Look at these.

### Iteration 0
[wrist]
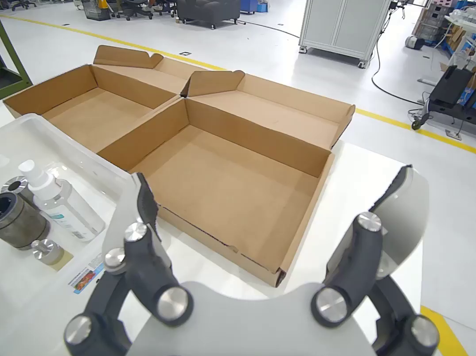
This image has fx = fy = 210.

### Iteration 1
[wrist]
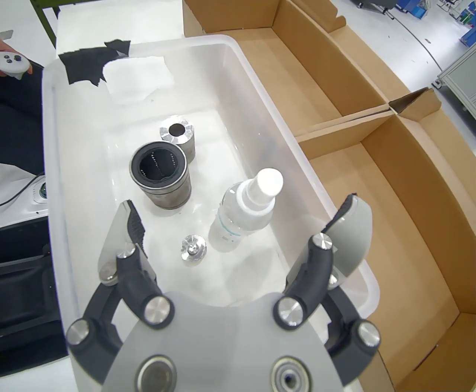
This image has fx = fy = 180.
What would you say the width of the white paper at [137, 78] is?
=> 47 mm
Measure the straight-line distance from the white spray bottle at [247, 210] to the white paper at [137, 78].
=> 198 mm
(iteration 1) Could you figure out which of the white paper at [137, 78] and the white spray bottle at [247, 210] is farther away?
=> the white paper

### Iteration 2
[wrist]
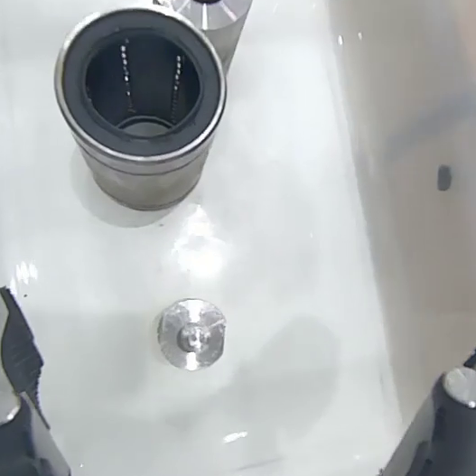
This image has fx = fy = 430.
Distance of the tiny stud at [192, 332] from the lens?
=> 193 mm
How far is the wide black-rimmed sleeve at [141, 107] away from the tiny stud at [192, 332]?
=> 99 mm
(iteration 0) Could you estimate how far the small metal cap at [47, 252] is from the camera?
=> 237 mm
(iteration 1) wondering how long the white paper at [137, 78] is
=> 70 mm
